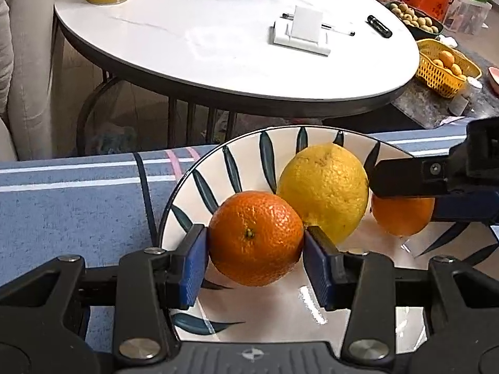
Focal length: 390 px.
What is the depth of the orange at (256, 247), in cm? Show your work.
Actual size ≈ 3.5 cm
Opposite edges: (256, 191), (256, 285)
Size in pixels = 285 - 191 = 94 px
Depth = focal length × actual size / size in pixels = 390 × 3.5 / 94 = 14.5 cm
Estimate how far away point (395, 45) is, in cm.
75.6
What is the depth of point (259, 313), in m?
0.16
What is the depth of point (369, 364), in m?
0.06
